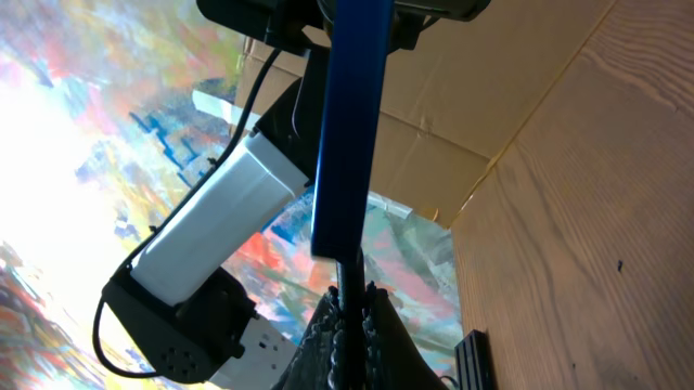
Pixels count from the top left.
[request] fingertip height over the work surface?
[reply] 30.7 centimetres.
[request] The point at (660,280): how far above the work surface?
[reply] 0.0 centimetres.
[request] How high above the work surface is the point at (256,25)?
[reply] 40.4 centimetres.
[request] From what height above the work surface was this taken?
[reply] 32.5 centimetres.
